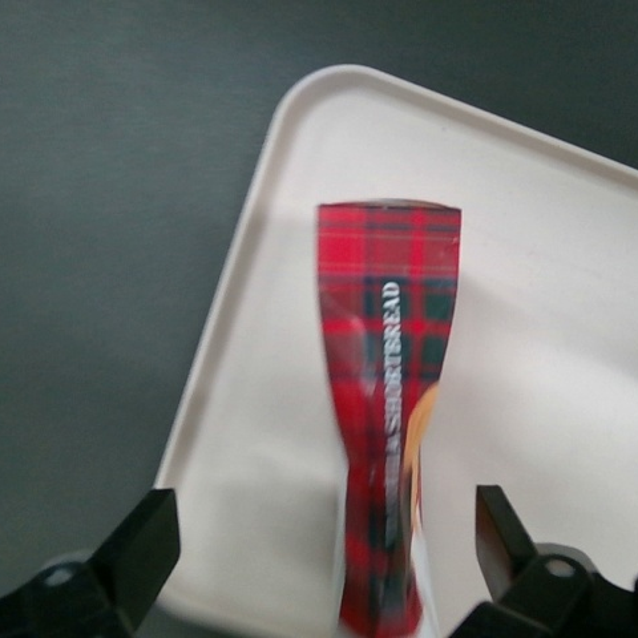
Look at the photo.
> What's the horizontal offset of the tray at x=597, y=332 from the tool tip in this view?
[1] left: 125mm
[2] right: 125mm
[2] right: 125mm
> What's the horizontal offset of the box at x=387, y=346 from the tool tip in this view? No need to be exact.
right: 19mm
> you need to point at the box at x=387, y=346 - up or down in your camera picture?
[1] down
[2] up
[2] up
> Along the gripper's pointing direction, how far is the fingertip plane from the tray at x=597, y=332?
[1] 249mm
[2] 88mm
[3] 148mm
[4] 52mm
[2] 88mm
